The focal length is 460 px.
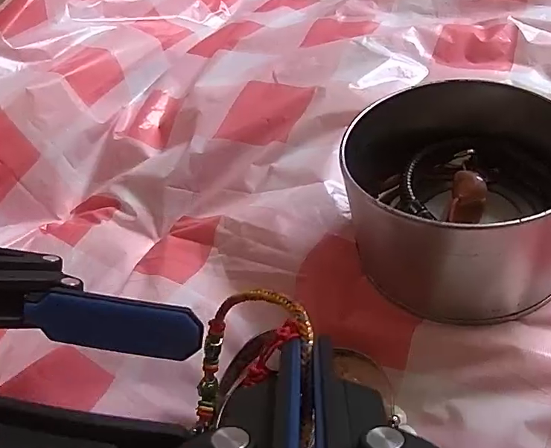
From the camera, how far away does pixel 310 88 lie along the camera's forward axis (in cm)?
28.1

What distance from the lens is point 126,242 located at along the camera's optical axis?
273 mm

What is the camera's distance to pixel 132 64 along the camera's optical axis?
14.93 inches

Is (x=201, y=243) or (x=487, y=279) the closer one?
(x=487, y=279)

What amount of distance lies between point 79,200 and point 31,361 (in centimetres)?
15.8

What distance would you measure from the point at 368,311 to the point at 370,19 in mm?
267

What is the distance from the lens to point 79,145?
13.23 inches

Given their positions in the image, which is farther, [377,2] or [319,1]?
[319,1]

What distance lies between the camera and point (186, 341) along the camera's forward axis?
0.145 meters

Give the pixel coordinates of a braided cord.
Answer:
(297, 328)

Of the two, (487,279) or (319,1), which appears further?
(319,1)

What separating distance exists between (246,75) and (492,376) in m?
0.263

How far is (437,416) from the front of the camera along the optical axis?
0.136 m

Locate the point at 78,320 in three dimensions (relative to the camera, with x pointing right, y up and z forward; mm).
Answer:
(-65, -31, 138)

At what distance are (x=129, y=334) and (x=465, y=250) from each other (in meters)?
0.111

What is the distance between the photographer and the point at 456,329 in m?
0.153

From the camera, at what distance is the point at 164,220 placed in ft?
0.912

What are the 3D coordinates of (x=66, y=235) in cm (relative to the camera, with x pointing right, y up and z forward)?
(-14.1, -0.7, 28.7)
